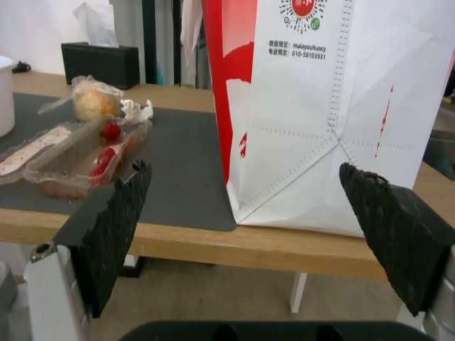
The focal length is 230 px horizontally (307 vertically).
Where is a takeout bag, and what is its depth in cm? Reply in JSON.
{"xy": [326, 83], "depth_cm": 23.8}
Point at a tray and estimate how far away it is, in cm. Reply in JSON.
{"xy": [64, 183], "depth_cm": 28.8}
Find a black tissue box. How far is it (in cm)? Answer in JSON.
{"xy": [113, 65], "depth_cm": 74.4}
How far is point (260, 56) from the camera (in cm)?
24.5
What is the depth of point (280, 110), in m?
0.252
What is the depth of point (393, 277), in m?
0.090
